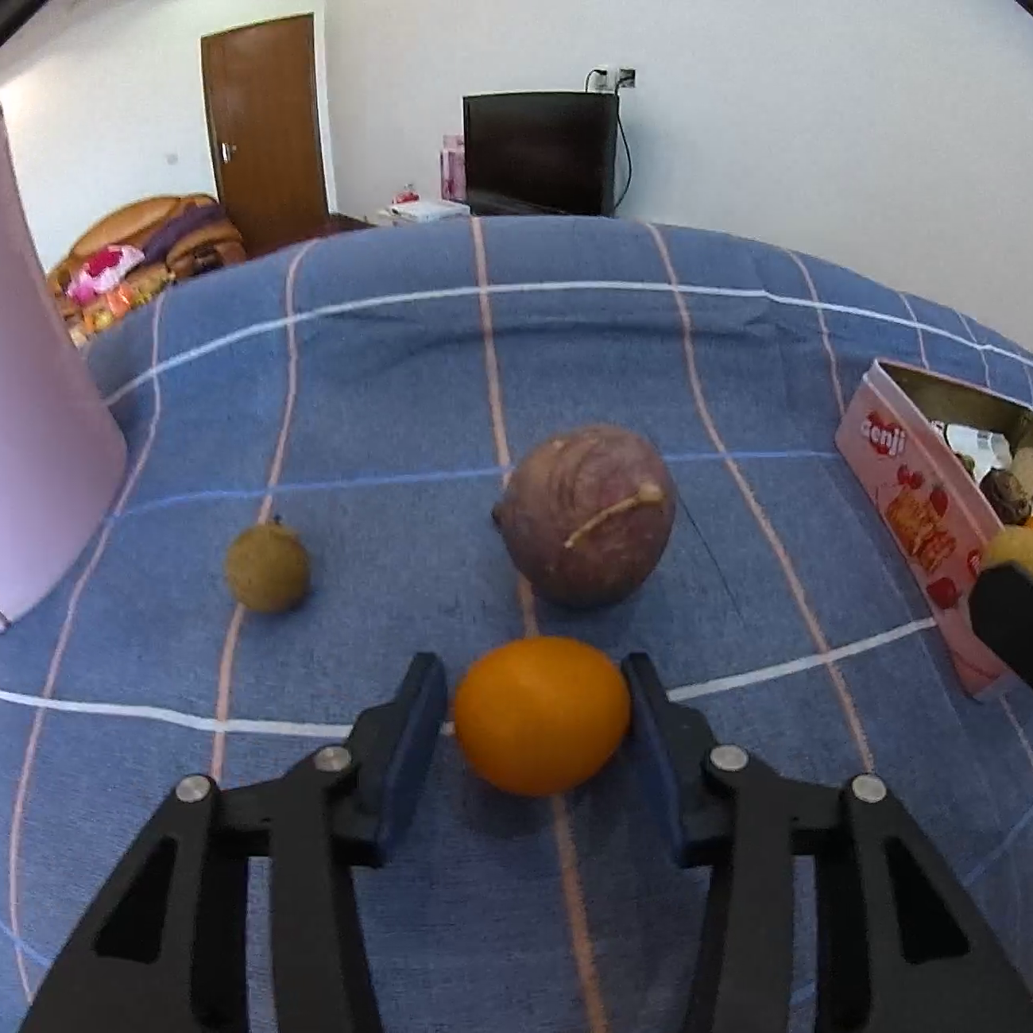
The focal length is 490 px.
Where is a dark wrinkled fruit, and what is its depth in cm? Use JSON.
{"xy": [586, 511], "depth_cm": 10.9}
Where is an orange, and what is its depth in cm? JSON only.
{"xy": [542, 712], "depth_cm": 9.0}
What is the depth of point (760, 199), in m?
0.914
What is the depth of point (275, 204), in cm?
274.2
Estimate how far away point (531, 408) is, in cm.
19.4
